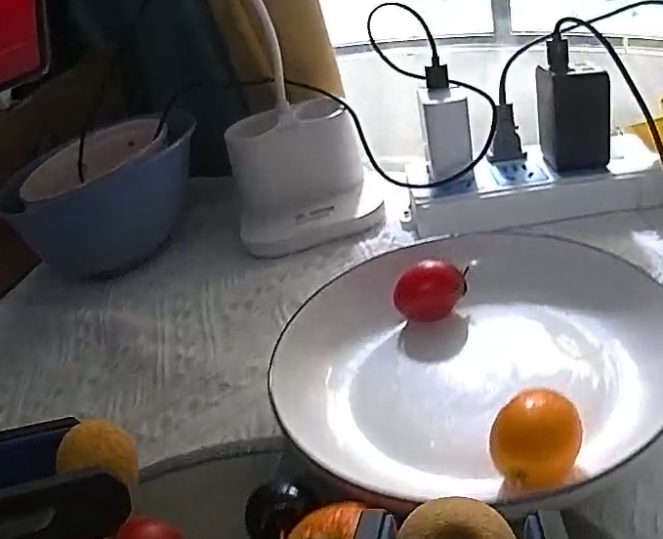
Give the depth of the point at (203, 229) relative to the camera. (Unit: cm)
46.5
Range to the point at (365, 241) (cm)?
39.3
In terms of distance from the camera, does the point at (527, 15) exceed the point at (7, 537)?
Yes.
Is the point at (411, 454) nearer the camera than the point at (171, 184), or is it the reverse?
point at (411, 454)
Could you estimate how far the point at (440, 471) is from the camera (cm)?
21.3
Say how far the point at (440, 471) is from the point at (527, 15). (Unit: cm)
186.8
